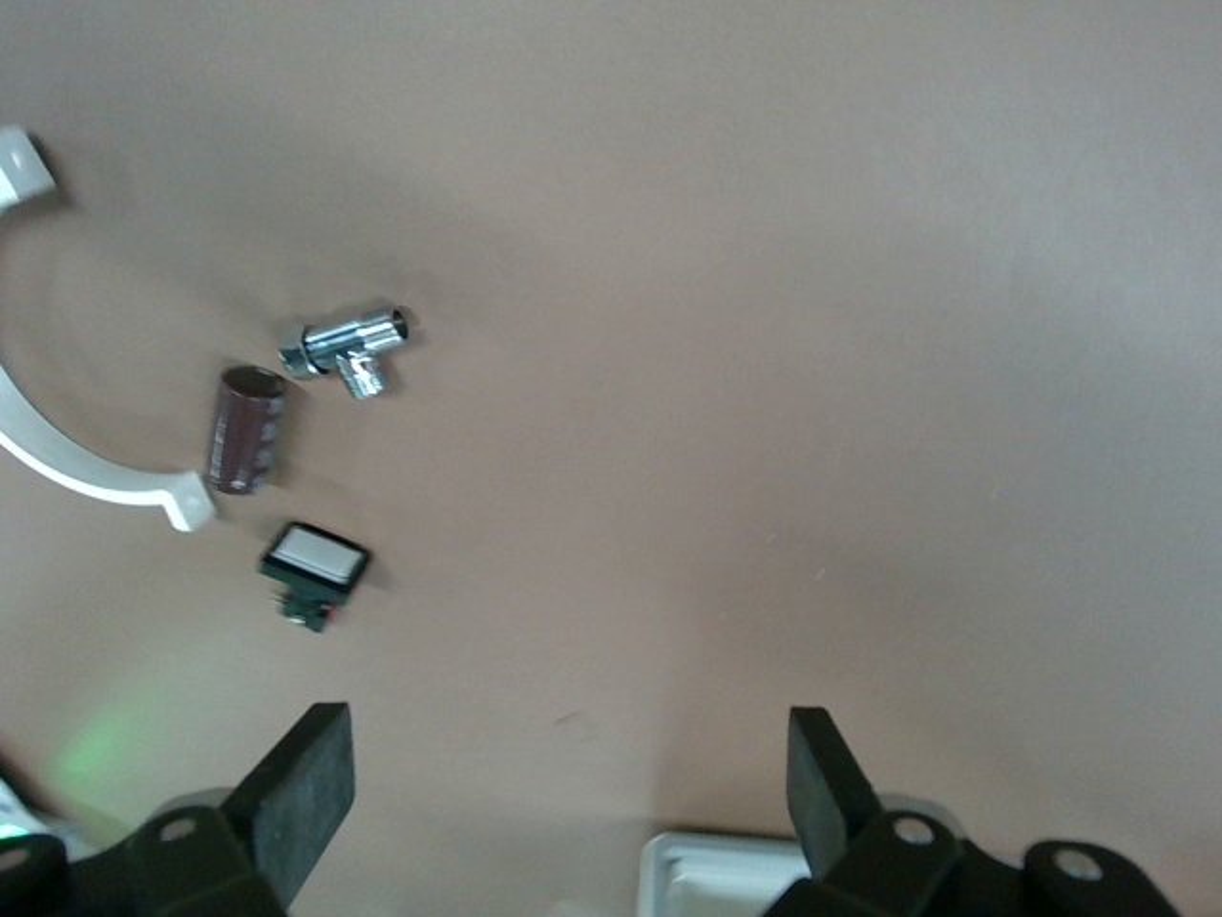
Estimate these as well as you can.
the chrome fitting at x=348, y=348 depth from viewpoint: 343 mm
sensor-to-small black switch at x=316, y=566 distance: 393 mm
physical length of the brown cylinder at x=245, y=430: 67 mm
